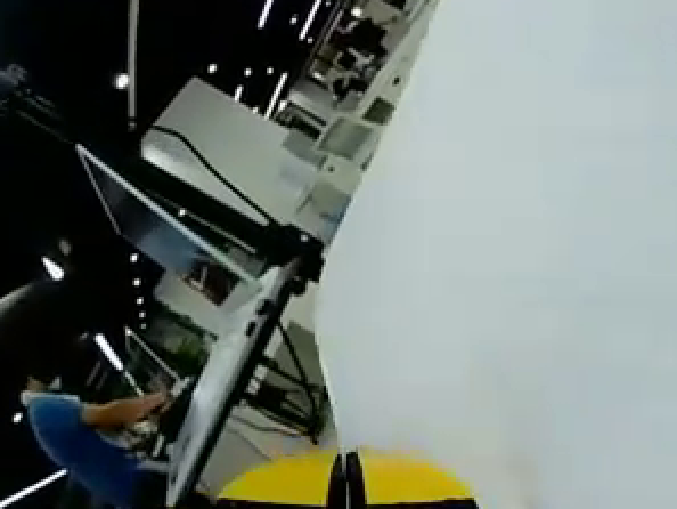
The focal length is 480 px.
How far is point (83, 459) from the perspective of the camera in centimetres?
157.0

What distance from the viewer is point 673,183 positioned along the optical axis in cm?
19.9

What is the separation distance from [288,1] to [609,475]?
5.84m

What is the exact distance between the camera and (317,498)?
0.287ft

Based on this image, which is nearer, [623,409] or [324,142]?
[623,409]

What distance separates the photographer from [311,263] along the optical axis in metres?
0.63

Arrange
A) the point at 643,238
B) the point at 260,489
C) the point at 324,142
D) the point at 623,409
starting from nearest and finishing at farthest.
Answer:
the point at 260,489 < the point at 623,409 < the point at 643,238 < the point at 324,142

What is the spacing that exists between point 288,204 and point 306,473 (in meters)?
4.35

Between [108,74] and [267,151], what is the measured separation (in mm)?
1698

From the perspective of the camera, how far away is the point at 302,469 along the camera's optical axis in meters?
0.10

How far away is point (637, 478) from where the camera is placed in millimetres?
136

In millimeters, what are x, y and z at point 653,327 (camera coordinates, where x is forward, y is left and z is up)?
(172, -133, -31)

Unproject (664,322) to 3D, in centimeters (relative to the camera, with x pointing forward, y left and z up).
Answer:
(16.7, -13.6, -2.9)

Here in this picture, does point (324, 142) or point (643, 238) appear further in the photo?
point (324, 142)

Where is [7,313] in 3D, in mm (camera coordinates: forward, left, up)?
(1336, 1107, -204)

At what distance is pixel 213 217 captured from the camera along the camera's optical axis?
59.2 centimetres

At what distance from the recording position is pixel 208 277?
1.898 ft

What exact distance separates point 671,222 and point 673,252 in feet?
0.06

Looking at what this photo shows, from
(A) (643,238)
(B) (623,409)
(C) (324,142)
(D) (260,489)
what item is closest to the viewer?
(D) (260,489)

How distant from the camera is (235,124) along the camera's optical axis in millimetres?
4642

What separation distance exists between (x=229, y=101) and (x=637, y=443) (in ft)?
16.51

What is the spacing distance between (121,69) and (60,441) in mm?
3233
